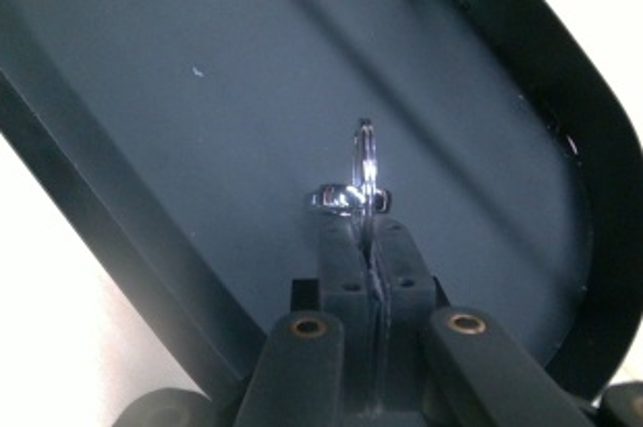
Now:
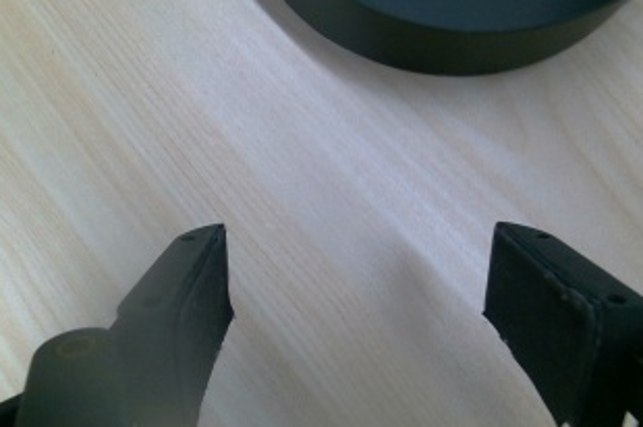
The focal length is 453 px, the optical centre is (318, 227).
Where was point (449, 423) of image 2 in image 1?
out of view
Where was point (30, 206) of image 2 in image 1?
out of view
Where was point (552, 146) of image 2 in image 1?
out of view
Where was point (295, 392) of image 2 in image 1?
out of view
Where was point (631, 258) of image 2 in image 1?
out of view
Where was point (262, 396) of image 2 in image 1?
out of view
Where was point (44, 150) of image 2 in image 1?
out of view
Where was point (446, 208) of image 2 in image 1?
out of view
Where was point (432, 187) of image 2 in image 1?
out of view
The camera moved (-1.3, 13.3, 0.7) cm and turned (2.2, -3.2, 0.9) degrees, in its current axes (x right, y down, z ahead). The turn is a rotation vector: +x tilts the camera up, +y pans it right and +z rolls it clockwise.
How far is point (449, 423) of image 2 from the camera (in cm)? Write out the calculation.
Match in image 1: out of view, so can't triangulate
Depth by eye: about 14.1 cm
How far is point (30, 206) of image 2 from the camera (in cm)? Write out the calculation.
Match in image 1: out of view, so can't triangulate
Depth by eye: about 14.9 cm
